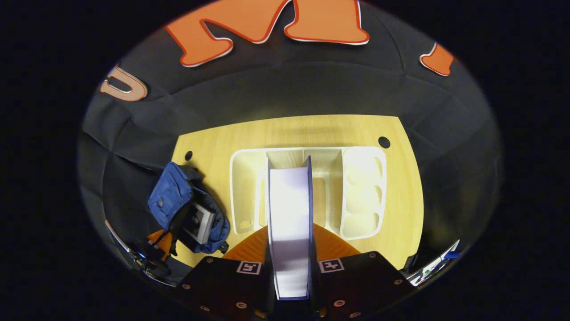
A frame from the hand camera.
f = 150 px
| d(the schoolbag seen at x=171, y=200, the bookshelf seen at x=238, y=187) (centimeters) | 34.4 |
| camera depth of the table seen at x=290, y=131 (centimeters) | 53.2 |
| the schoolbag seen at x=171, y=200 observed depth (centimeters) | 40.6 |
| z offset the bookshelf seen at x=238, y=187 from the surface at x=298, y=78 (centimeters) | 7.2 |
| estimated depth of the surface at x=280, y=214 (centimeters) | 10.2 |
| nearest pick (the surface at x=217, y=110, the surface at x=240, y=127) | surface at x=217, y=110 |
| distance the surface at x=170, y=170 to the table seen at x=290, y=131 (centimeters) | 50.9 |
